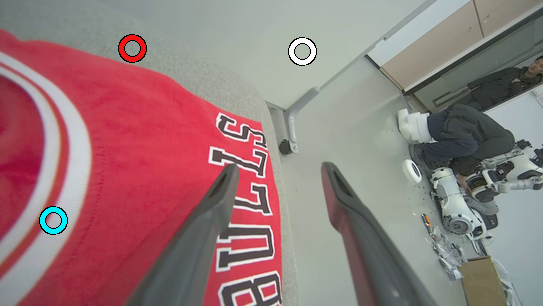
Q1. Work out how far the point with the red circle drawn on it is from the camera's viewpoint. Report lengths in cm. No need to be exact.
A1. 21 cm

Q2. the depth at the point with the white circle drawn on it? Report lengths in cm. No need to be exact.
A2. 64 cm

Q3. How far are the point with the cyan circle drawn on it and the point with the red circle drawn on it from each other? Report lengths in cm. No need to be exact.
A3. 18 cm

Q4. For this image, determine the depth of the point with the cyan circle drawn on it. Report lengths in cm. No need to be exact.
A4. 9 cm

